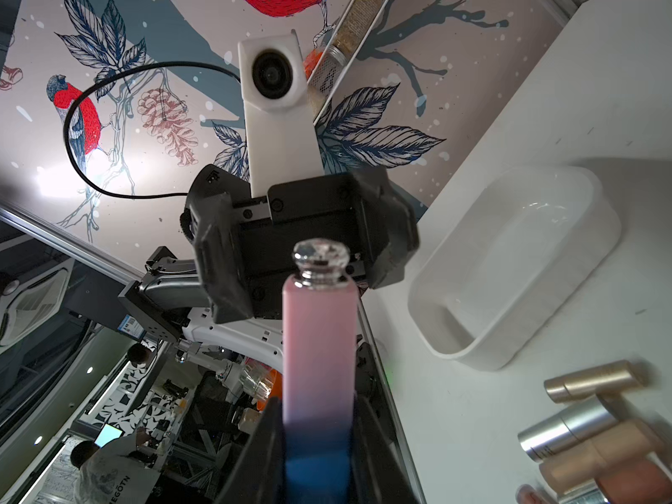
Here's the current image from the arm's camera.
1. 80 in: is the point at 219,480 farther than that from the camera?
Yes.
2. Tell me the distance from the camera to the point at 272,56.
5.8 in.
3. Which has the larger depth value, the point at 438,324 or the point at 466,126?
The point at 466,126.
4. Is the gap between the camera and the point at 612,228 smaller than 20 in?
Yes.
